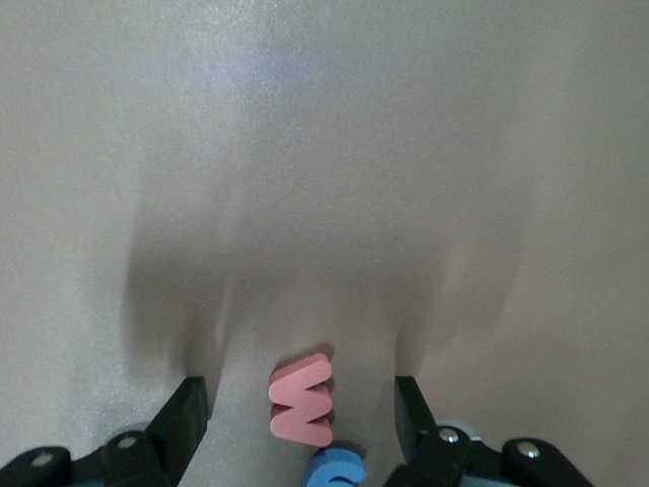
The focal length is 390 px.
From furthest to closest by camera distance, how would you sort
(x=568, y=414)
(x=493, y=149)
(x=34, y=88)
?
(x=568, y=414), (x=493, y=149), (x=34, y=88)

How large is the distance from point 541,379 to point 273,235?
0.441 ft

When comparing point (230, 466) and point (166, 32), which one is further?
point (230, 466)

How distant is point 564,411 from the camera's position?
0.584ft

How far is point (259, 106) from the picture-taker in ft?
0.447

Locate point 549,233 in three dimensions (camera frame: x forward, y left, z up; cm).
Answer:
(16.2, -9.2, 0.5)

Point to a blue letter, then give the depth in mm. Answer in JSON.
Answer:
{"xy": [337, 470], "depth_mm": 155}

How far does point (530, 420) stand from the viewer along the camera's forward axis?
0.176m

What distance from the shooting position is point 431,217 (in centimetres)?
15.3

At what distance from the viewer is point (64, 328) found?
0.452ft

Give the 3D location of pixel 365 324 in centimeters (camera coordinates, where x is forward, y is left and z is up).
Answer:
(15.6, -1.5, -3.1)

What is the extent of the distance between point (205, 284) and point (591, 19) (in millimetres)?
178

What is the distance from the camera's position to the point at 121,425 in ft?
0.480

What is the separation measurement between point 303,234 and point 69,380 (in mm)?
100

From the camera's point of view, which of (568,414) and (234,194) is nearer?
(234,194)

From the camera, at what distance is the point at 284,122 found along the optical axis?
13.8cm

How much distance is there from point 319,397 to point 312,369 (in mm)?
12

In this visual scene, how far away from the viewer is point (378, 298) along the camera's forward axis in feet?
0.508
